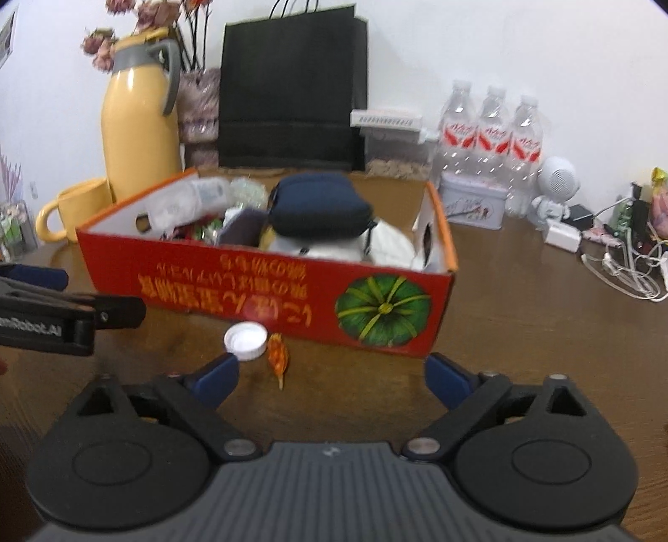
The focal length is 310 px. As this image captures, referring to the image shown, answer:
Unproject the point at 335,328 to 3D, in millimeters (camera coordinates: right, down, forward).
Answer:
(1, 38, 206)

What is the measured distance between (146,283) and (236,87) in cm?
40.7

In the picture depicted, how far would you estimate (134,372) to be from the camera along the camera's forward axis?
180 mm

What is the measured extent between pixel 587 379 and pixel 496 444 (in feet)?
0.715

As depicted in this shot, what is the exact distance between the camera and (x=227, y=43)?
424 mm

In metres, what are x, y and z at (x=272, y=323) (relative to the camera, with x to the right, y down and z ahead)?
(-0.043, 0.037, 0.217)

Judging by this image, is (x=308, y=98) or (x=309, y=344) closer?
(x=309, y=344)

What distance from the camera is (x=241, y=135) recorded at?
500mm

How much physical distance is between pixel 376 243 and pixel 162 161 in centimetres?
38.3

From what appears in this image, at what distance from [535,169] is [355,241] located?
16.96 inches

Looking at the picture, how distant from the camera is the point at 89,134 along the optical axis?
0.718 meters

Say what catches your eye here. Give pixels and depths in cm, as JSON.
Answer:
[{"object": "white cap", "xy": [246, 340], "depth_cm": 20.5}, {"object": "orange wrapped sweet", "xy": [278, 355], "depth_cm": 19.4}]

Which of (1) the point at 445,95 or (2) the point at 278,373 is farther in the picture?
(1) the point at 445,95

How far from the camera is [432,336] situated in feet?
0.639

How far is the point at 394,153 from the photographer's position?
440 millimetres

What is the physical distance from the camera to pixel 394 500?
40 millimetres

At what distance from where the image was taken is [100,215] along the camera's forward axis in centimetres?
25.1

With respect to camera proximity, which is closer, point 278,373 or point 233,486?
point 233,486
